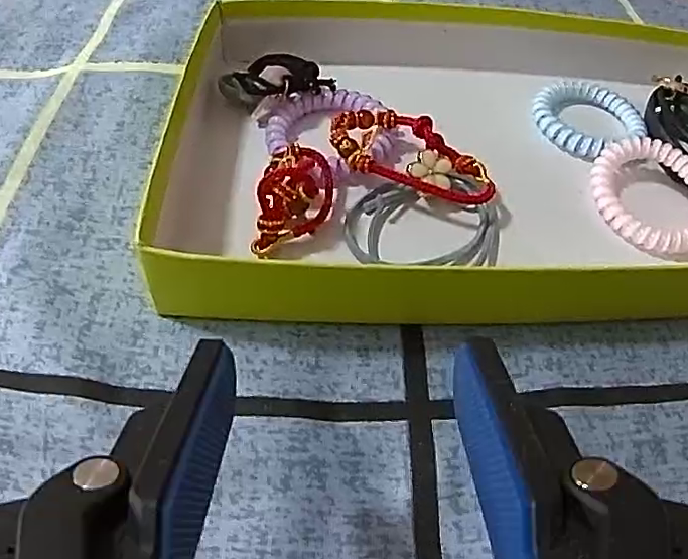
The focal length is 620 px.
lens-to-point column 545, row 17 distance:
26 cm.
lens-to-point column 97, row 123 distance:
25 cm.
lens-to-point column 677, row 381 distance:
18 cm.
lens-to-point column 187, row 443 distance:
9 cm.
lens-to-point column 601, row 537 distance:
7 cm.
lens-to-point column 279, row 505 distance:
16 cm.
point column 345, row 56 depth value:
27 cm.
